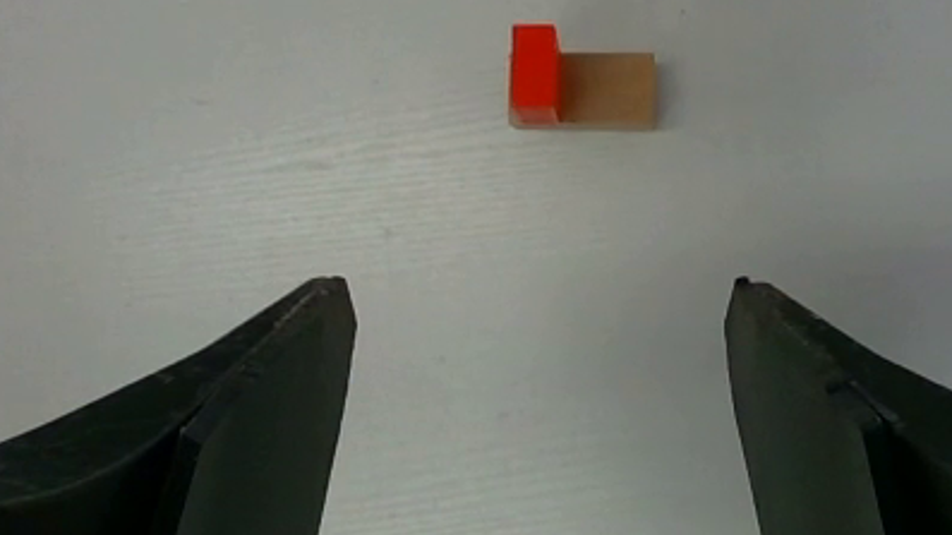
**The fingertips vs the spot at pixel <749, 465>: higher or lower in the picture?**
Higher

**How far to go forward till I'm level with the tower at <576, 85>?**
Approx. 150 mm

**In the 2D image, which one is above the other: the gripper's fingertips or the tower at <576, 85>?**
The tower at <576, 85>

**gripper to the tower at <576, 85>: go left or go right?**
Right

